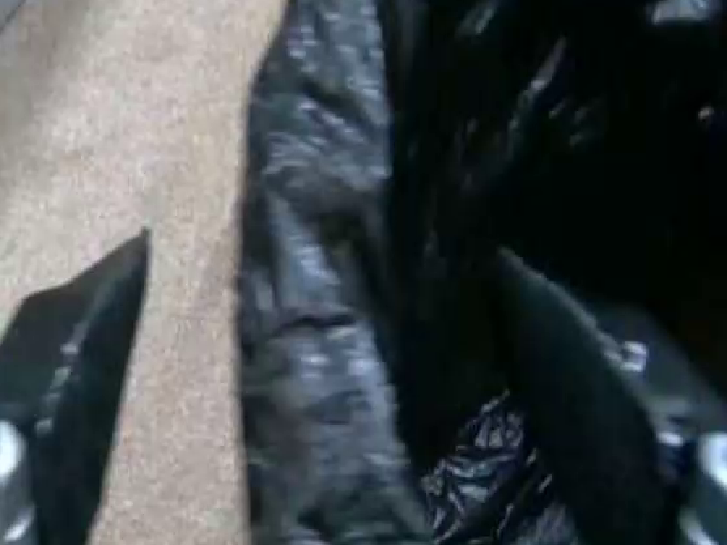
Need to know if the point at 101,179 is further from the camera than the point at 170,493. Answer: yes
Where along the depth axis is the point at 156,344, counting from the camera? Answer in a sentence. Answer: That's 36.8 cm.
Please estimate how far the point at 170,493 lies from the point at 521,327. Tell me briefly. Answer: Around 26.5 cm, point to point.
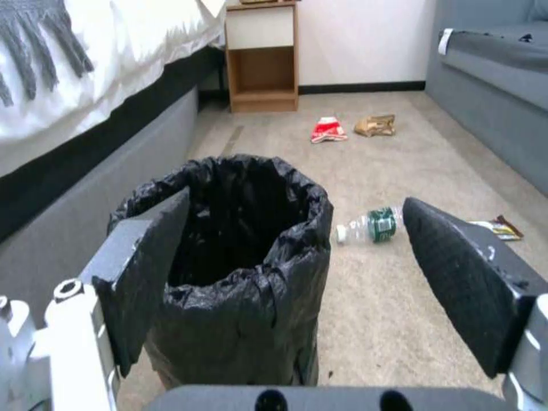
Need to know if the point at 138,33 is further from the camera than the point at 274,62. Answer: no
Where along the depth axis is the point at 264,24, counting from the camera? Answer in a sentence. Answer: That's 149.6 cm.
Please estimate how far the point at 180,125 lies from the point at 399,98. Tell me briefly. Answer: Around 133.8 cm, point to point.
